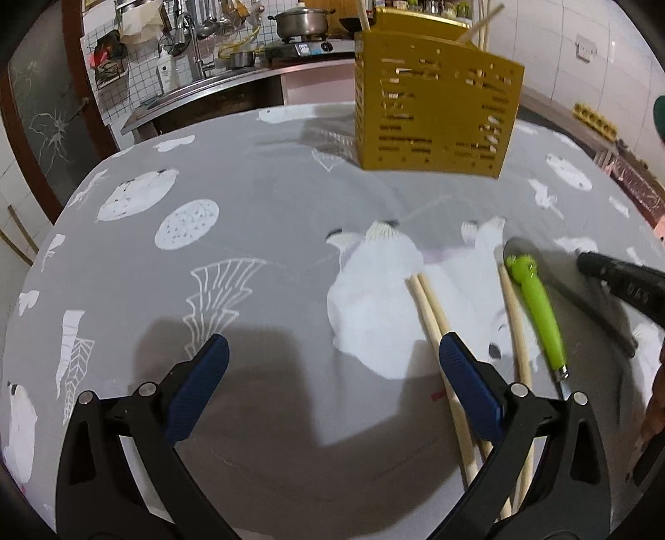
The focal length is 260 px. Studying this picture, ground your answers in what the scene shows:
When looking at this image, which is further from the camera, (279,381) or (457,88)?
(457,88)

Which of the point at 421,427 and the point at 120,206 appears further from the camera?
the point at 120,206

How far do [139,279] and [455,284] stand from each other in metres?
0.222

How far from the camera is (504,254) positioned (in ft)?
0.517

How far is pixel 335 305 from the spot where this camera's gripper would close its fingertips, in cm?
1.6

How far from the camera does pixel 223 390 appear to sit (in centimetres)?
11.1

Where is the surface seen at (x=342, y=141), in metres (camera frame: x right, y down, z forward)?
(0.011, -0.135, 0.261)

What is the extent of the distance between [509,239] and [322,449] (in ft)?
0.626

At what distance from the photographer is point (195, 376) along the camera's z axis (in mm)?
76

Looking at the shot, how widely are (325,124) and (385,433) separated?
0.323 meters

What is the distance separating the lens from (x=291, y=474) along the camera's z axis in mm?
85

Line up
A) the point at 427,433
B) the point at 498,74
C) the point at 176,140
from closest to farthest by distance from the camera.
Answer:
the point at 427,433
the point at 498,74
the point at 176,140

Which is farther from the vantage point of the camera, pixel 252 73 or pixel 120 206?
pixel 252 73

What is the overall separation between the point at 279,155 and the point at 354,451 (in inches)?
10.19

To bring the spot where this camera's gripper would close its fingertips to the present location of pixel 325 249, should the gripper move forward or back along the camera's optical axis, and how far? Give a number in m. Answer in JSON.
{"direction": "forward", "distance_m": 0.037}

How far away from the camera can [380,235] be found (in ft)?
0.569

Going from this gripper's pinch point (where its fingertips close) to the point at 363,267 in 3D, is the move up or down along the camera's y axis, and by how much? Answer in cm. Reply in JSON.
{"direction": "up", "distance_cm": 3.3}

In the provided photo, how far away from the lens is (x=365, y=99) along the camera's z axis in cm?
17.5

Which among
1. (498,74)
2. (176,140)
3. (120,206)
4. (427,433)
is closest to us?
(427,433)

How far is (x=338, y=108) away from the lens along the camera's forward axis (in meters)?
0.327

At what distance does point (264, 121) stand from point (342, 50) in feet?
3.056

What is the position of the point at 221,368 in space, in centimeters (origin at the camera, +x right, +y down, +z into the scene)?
(-4.8, 4.5, 9.8)

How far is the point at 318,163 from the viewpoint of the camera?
9.23 inches

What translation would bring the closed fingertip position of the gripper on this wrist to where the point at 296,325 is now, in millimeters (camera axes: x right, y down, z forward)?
(-19, -2, 3)

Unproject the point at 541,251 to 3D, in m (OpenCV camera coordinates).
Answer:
(0.171, -0.010, 0.158)

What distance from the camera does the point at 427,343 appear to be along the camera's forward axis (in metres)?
0.124

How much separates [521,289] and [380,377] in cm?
11.1
